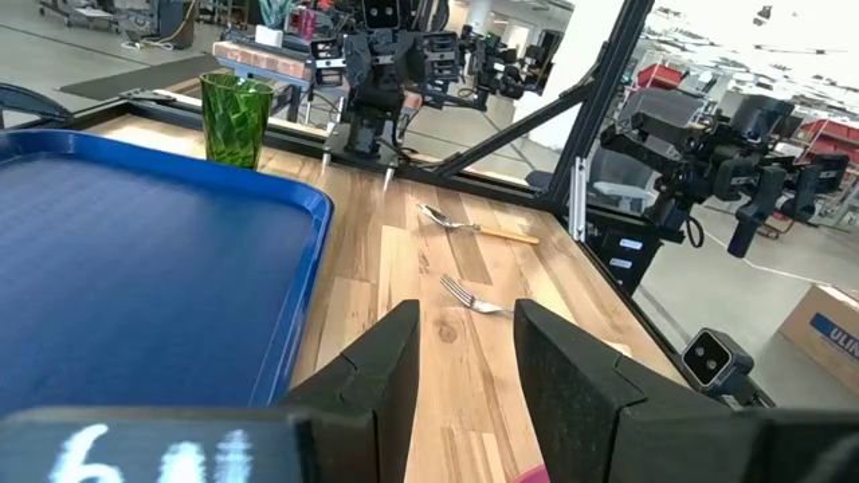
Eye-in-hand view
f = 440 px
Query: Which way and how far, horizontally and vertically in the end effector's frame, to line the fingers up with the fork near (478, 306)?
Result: Go 3.6 centimetres to the right and 15.9 centimetres down.
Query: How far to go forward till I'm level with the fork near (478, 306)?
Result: 30.8 centimetres ahead.
